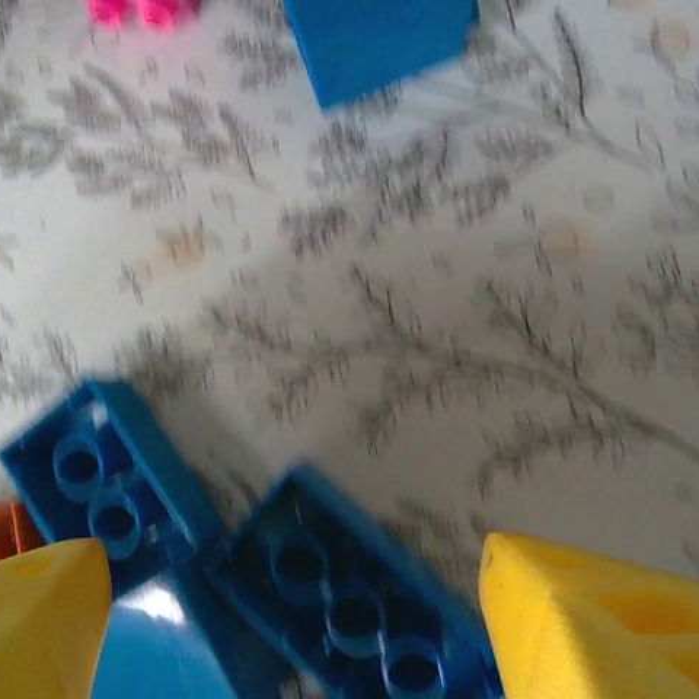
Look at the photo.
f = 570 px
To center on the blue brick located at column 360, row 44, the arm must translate right.
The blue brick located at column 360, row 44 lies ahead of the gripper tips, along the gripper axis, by 73mm.
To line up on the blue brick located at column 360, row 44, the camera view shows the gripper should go up.
